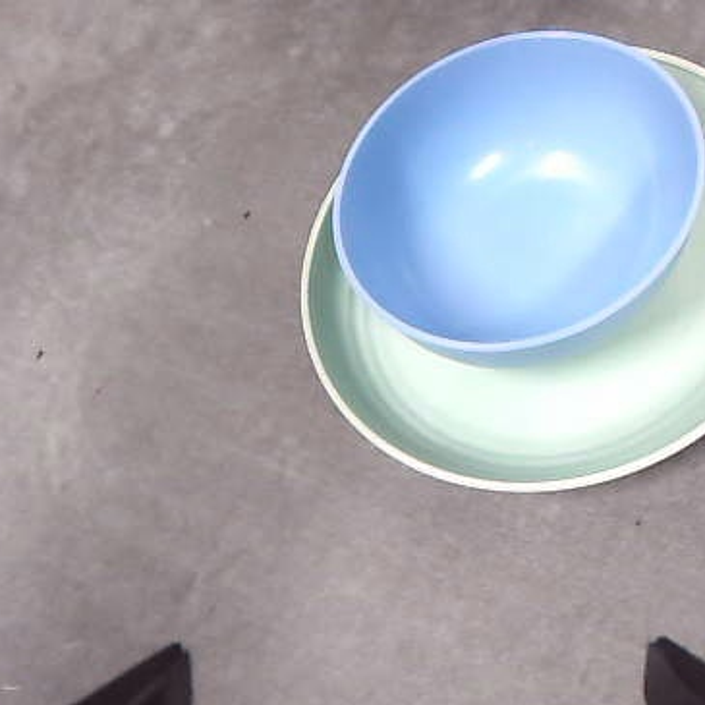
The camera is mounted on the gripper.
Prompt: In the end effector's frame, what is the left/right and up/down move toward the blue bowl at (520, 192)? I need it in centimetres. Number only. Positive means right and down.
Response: +4.6, -4.3

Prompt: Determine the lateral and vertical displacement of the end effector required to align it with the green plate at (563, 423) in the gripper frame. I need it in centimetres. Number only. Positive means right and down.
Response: +5.7, +3.8

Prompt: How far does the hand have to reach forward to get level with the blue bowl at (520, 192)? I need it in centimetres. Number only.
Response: 30.1

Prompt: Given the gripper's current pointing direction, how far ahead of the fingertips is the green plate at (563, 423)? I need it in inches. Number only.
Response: 8.6

